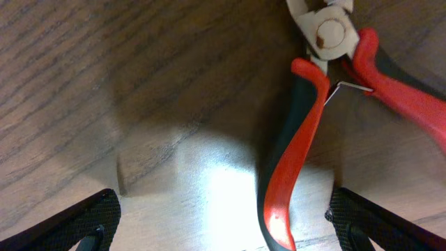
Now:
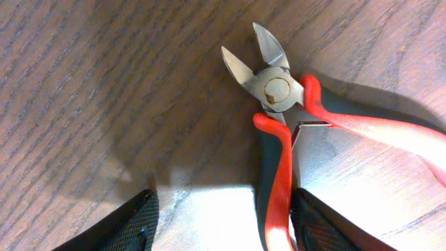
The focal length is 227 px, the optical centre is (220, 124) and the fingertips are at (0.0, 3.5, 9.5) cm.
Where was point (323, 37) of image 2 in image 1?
out of view
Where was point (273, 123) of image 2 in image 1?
[315, 69]
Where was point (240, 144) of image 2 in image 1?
[267, 90]
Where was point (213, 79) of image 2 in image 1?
[262, 9]
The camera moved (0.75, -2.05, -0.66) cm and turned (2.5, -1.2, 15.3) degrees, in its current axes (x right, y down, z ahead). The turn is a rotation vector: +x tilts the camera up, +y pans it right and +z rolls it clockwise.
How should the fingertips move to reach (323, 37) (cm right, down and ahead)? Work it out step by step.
Same point in image 1: out of view, so can't triangulate
Depth by eye ≈ 7.7 cm
Right of the camera = (x - centre x) × depth / focal length = (323 - 220) × 7.7 / 227 = 3.5 cm
Down from the camera = (y - centre y) × depth / focal length = (37 - 124) × 7.7 / 227 = -3.0 cm
From the fingertips = (right, down, depth) - fingertips = (3.5, -3.0, 7.7) - (0.0, 3.5, 9.5) = (3.5, -6.5, -1.8) cm
If I closed now, would that point be between the fingertips? no
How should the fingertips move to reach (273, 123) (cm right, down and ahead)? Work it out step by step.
Same point in image 1: (315, 69)
Lens distortion: small
Corrected for the turn = (315, 69) rotated by (-2.5, 1.2, -15.3) degrees = (303, 55)
Shift in y = 55 - 123 = -68 px
Pixels from centre = 55 - 124 = -69 px
Depth = (focal length × move down - pixels from centre × move ahead) / shift = (227 × (-2.05) - (-69) × (-0.66)) / (-68) = (-465.35 - 45.54) / (-68) = -510.89 / (-68) = 7.5 cm
Right of the camera = (x - centre x) × depth / focal length = (273 - 220) × 7.5 / 227 = 1.8 cm
Down from the camera = (y - centre y) × depth / focal length = (123 - 124) × 7.5 / 227 = 0.0 cm
From the fingertips = (right, down, depth) - fingertips = (1.8, 0.0, 7.5) - (0.0, 3.5, 9.5) = (1.8, -3.5, -2.0) cm
If I closed now, would that point be between the fingertips? no
